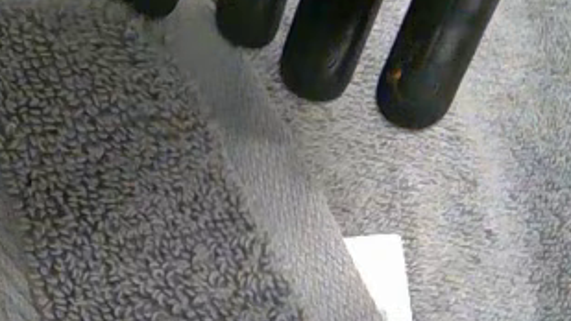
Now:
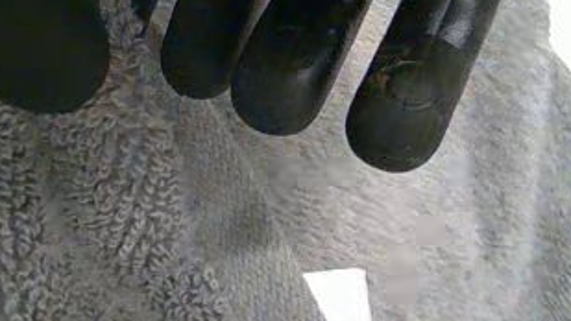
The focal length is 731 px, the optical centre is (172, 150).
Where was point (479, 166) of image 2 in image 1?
[549, 312]
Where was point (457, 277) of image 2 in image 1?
out of view
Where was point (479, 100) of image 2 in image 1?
[545, 235]
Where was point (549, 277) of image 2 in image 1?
out of view
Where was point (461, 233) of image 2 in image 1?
out of view
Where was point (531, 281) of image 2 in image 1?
out of view
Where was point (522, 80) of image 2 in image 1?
out of view
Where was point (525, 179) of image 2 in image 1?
out of view
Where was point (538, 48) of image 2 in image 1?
out of view
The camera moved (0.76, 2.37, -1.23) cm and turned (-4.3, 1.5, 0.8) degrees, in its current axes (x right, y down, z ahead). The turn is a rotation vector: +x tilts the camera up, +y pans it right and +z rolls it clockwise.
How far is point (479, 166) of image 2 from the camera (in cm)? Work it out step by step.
Same point in image 1: (549, 312)
Lens distortion: small
Without the rotation = (549, 312) rotated by (4.3, -1.5, -0.8) degrees = (522, 249)
Shift in y = 249 - 166 = 83 px
Pixels from centre = 249 - 150 = 99 px
Depth = (focal length * move down - pixels from centre * move ahead) / shift = (731 * 2.37 - 99 * (-1.23)) / 83 = (1732.47 - (-121.77)) / 83 = 1854.24 / 83 = 22.3 cm
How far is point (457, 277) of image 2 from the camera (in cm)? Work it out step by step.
Same point in image 1: out of view, so can't triangulate
Depth ~ 20.3 cm
